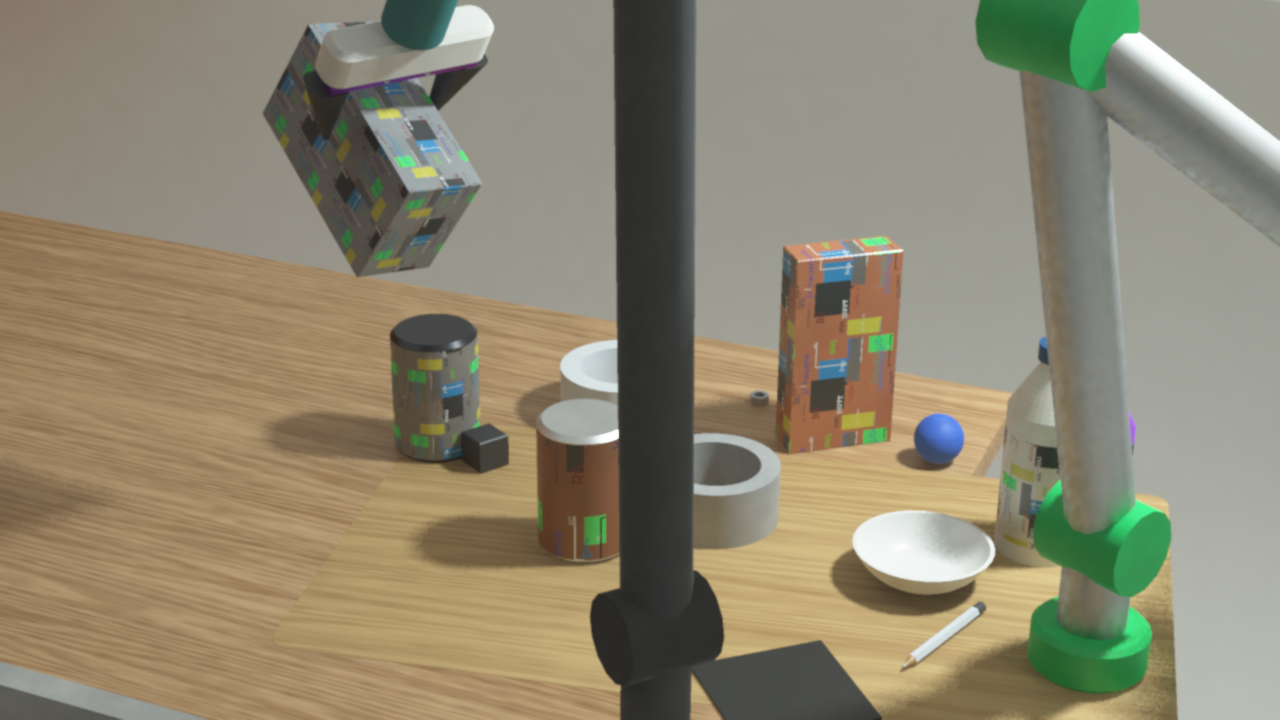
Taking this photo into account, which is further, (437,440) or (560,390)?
(560,390)

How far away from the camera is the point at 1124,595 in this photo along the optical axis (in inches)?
53.63

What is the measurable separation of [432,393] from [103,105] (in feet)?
10.66

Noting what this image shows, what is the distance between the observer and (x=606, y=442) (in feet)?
4.94

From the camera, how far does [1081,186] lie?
1.20 m

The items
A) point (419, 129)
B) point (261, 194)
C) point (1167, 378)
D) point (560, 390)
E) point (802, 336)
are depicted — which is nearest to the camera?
point (419, 129)

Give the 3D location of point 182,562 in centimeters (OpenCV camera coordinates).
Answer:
(-35.4, 15.7, 154.6)

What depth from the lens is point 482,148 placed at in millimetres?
4409

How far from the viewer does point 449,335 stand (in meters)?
1.67

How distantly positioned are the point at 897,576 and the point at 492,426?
397 mm

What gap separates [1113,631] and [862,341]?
1.284 ft

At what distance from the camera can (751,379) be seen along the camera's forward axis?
185.6 cm

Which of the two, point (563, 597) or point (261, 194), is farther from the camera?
point (261, 194)

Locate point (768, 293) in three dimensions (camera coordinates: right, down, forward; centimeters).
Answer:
(23.6, -12.2, 367.3)

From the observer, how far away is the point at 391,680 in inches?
55.17

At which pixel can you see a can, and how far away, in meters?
[434,385], 1.664 meters

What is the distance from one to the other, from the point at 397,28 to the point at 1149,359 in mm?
2299

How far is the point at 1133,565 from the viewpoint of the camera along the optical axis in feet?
4.45

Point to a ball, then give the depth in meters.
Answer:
(938, 438), 1.680 meters
